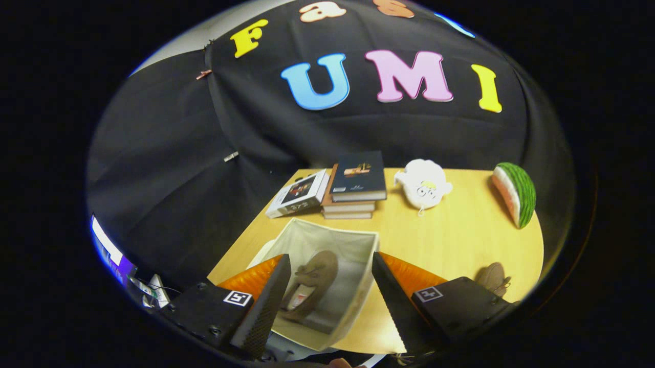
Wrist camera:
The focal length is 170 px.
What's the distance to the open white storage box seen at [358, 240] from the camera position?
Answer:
roughly 29.1 centimeters
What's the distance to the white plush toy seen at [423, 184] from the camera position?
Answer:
roughly 45.2 centimeters
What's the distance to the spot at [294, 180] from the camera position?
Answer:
roughly 88.8 centimeters
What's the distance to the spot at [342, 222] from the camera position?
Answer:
roughly 53.7 centimeters
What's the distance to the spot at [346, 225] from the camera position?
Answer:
roughly 52.5 centimeters
